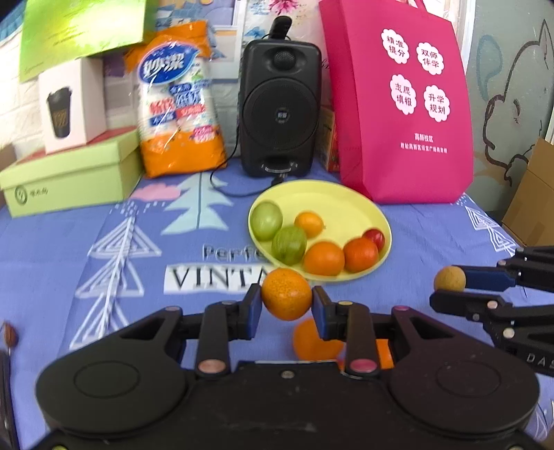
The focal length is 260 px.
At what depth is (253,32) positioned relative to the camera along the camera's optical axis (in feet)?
1.238

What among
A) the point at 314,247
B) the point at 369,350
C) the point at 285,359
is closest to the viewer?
the point at 369,350

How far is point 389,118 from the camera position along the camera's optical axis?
35.9 cm

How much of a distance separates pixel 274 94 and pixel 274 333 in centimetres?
32.5

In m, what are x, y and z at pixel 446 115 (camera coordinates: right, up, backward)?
(0.310, 0.219, -0.395)

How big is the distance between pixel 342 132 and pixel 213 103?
0.734 ft

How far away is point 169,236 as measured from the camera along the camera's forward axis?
298 mm

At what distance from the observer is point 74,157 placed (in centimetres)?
27.4

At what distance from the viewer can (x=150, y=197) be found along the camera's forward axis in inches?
14.10

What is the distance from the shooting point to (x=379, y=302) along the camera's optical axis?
254 mm

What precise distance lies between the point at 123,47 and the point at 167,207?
0.282m

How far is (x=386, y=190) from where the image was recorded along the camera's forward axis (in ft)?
1.253

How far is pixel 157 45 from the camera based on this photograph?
0.973ft

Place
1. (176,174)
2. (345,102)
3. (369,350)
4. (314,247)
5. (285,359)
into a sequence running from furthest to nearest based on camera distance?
(176,174)
(345,102)
(314,247)
(285,359)
(369,350)

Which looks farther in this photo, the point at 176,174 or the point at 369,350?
the point at 176,174

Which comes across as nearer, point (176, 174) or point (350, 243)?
point (350, 243)

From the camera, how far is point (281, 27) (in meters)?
0.330

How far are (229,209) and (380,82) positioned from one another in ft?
1.001

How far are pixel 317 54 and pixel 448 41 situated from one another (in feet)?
1.065

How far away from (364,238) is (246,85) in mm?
276

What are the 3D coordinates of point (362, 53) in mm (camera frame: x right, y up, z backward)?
(117, 271, -320)

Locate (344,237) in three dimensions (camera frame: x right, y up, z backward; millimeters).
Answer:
(75, -13, -328)

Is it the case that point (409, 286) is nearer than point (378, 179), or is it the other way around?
point (409, 286)
